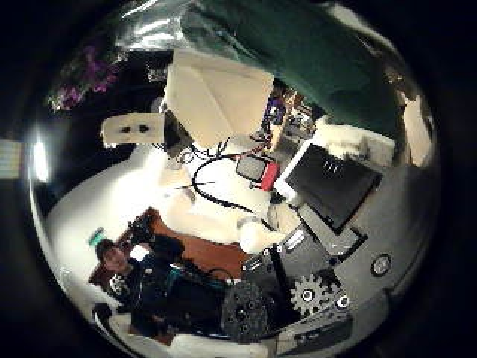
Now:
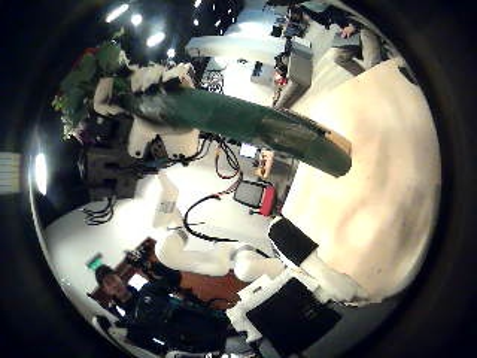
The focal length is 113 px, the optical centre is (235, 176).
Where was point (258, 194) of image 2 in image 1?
[261, 169]
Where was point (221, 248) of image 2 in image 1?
[227, 214]
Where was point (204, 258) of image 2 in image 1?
[210, 223]
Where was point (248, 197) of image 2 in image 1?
[250, 171]
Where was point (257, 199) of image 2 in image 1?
[259, 173]
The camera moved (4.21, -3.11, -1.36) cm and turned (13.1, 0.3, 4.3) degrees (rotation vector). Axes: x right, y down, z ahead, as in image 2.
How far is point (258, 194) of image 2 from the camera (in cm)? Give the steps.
In image 1: (261, 169)
Lens distortion: small
Without the rotation = (261, 169) rotated by (-13.1, -0.3, -4.3) degrees = (261, 193)
Disparity in x = 261 - 258 = 3 px, too small to triangulate
Depth by eye ≈ 194.4 cm
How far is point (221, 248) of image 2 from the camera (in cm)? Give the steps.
In image 1: (227, 214)
Lens distortion: too large to triangulate
Depth by eye ≈ 38.0 cm
